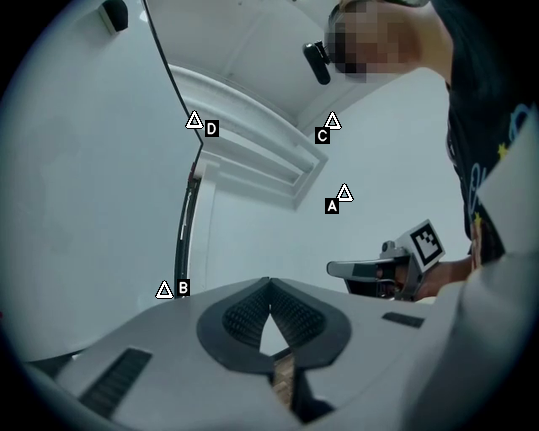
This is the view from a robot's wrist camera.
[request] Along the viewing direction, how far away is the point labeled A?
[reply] 101.5 cm
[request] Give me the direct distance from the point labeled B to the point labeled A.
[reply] 130.9 cm
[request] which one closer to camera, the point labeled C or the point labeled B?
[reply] the point labeled B
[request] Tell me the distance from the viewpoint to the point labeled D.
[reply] 76.2 cm
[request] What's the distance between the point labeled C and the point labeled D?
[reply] 146.2 cm
